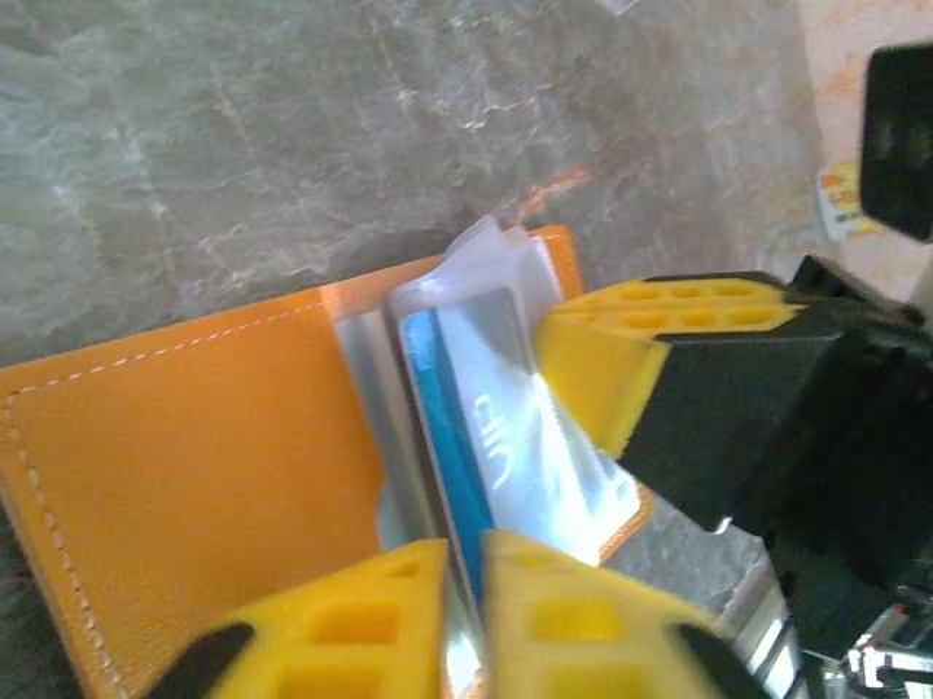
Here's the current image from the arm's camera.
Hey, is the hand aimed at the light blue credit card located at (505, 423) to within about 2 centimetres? Yep
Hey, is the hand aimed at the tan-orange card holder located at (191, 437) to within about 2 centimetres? Nope
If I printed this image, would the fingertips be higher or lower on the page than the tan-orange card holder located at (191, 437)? In the image, the fingertips appear lower than the tan-orange card holder located at (191, 437).
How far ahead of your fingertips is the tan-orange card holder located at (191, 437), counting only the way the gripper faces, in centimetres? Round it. Looks like 1 centimetre.
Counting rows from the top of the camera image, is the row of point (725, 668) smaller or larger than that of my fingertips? The row number is larger for point (725, 668).
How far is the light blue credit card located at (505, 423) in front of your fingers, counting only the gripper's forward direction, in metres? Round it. Looks like 0.05 metres.
